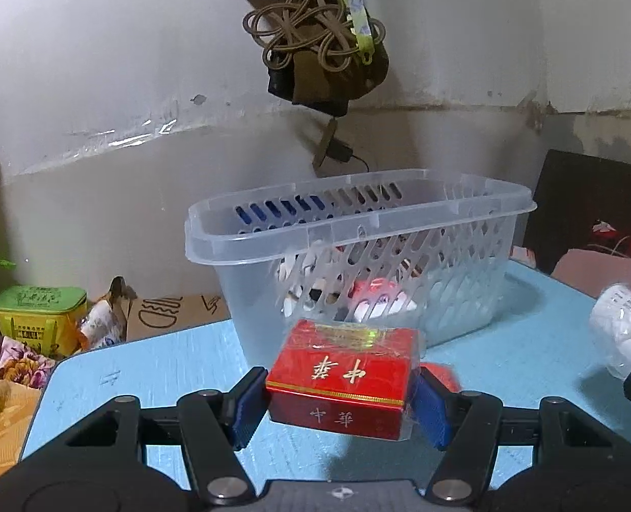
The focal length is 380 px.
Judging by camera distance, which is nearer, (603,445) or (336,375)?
(603,445)

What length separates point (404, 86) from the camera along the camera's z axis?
1.038 meters

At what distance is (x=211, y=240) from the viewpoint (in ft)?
0.731

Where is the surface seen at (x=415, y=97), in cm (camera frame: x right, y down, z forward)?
(29.4, -48.6, 105.7)

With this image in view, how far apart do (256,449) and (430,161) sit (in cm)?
107.7

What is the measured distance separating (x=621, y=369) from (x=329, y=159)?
944 millimetres

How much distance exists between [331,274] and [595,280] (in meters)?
0.835

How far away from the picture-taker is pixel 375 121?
105.0cm

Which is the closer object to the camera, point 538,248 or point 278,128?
point 278,128

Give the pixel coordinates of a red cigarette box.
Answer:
(344, 381)

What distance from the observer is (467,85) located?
1.082m

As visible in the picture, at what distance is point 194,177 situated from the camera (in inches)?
38.04

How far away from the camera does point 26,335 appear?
76.5 centimetres

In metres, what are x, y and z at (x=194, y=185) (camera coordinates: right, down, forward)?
(-0.322, -0.191, 0.972)

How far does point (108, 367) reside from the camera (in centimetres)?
32.5

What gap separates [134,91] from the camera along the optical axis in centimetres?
85.8

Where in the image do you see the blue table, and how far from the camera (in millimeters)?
(161, 366), 324 millimeters

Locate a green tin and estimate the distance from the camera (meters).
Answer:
(42,306), 0.799 meters

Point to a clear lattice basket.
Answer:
[369,229]

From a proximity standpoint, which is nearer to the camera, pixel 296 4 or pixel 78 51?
pixel 296 4

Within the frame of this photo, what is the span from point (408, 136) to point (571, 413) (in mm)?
1110
